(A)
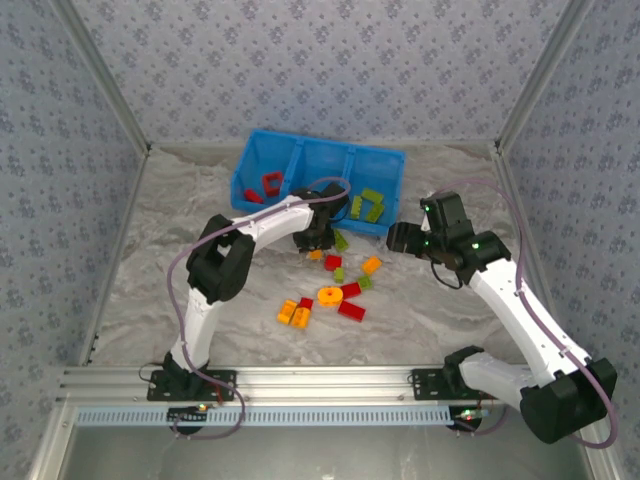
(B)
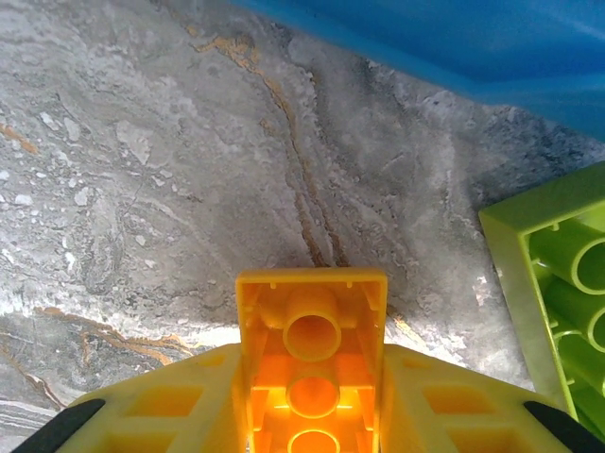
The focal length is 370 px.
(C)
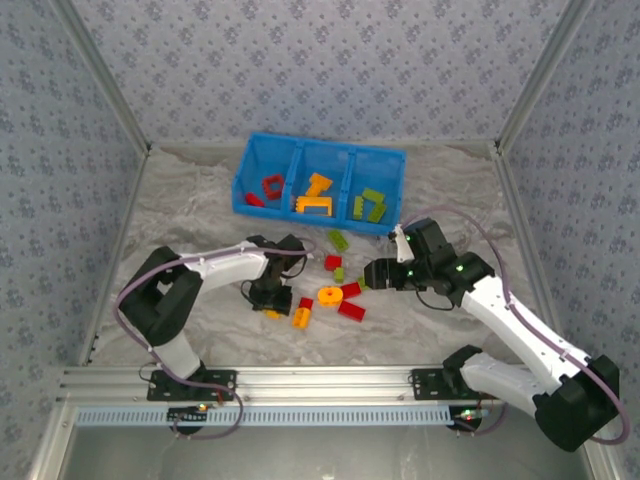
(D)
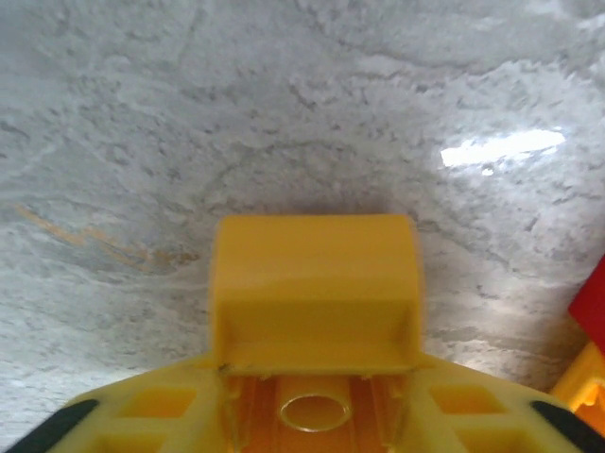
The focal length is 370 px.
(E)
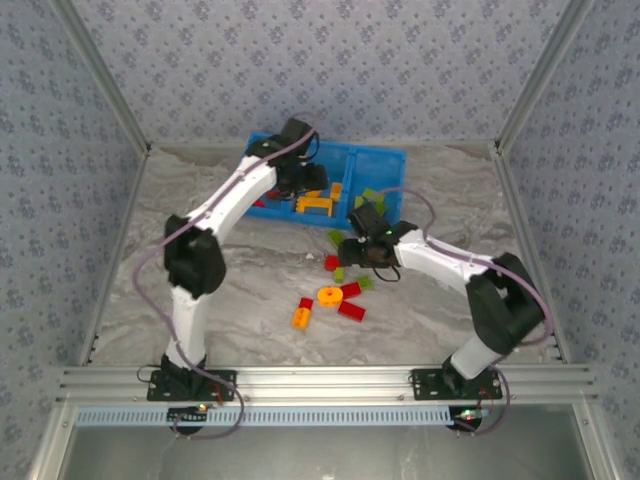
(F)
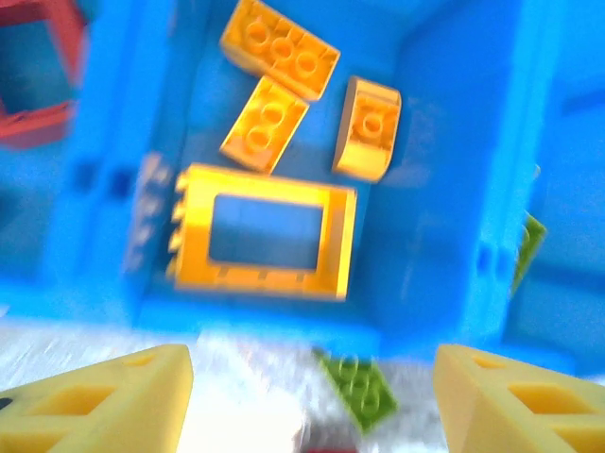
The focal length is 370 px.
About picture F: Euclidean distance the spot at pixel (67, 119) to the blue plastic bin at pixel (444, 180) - 18.8 centimetres
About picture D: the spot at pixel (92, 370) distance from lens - 9.4 centimetres
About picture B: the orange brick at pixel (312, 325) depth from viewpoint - 8.7 centimetres
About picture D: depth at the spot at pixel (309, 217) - 6.1 centimetres
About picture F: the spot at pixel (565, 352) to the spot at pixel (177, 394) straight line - 27.0 centimetres
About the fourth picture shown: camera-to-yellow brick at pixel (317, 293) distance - 5.4 centimetres
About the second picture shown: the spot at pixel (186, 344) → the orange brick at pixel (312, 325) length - 4.3 centimetres
